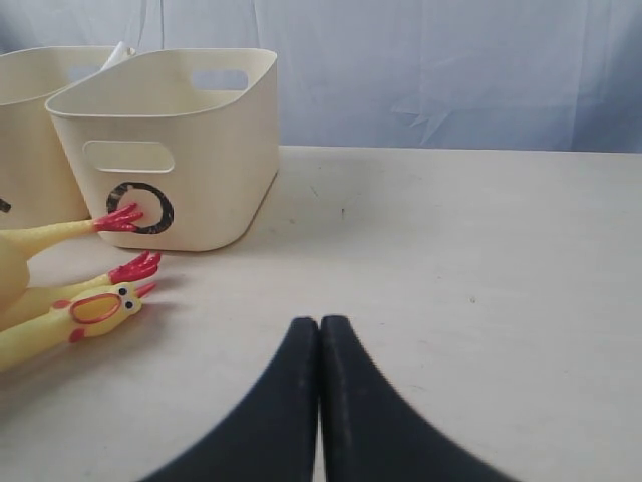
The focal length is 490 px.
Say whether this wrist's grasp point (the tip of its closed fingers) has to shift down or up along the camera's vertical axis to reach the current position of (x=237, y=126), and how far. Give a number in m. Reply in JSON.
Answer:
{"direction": "up", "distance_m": 0.115}

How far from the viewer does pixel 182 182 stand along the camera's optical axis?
429mm

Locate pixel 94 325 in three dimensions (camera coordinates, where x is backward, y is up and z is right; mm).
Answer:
(-363, -77, -163)

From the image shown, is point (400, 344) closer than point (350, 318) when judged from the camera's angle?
Yes

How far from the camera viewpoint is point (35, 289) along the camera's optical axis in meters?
0.402

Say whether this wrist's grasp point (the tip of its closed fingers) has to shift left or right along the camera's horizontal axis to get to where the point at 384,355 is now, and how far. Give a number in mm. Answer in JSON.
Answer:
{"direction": "right", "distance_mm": 48}

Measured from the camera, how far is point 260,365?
0.356 meters

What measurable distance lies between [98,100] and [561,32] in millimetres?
584

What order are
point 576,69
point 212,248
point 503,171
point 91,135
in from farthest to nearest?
point 576,69 → point 503,171 → point 212,248 → point 91,135

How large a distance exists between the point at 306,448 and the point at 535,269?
41.2 centimetres

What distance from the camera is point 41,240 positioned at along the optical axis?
425mm

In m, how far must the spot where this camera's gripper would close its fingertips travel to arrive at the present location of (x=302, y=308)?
0.288

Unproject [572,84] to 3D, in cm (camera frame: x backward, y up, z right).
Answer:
(-69.5, 18.9, 35.2)

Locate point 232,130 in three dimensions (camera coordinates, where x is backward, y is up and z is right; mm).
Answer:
(-430, 78, -76)

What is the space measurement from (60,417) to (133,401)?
46 millimetres

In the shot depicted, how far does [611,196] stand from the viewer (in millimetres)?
533

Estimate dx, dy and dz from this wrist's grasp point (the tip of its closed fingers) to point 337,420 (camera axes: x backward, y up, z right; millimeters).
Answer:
(43, 1, 3)

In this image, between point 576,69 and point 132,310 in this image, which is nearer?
point 132,310

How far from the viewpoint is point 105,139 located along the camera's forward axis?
40.7 centimetres

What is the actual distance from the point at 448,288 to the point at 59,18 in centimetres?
78.1

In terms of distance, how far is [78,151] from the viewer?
41.8cm

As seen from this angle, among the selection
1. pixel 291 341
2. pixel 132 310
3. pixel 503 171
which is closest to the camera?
pixel 291 341

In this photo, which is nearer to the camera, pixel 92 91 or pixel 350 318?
pixel 350 318

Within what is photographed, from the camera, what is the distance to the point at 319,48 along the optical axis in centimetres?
74.9

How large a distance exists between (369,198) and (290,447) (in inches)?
19.70

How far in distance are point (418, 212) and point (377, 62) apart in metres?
0.312

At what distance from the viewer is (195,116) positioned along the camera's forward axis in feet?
1.300
